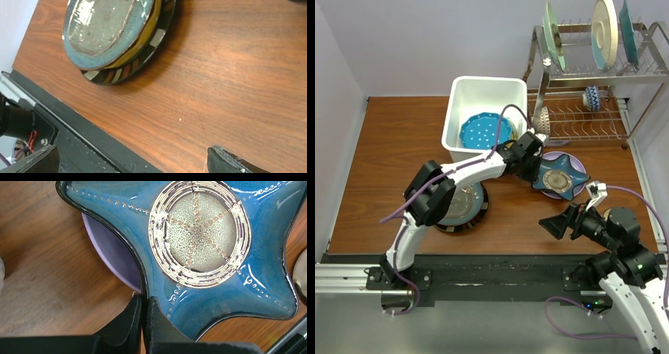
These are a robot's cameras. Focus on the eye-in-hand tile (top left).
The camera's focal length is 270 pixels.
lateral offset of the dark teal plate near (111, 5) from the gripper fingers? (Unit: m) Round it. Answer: Left 0.04 meters.
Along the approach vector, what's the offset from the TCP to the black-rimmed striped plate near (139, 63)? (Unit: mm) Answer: 225 millimeters.
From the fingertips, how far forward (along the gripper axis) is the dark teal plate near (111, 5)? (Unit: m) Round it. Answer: 0.33 meters.
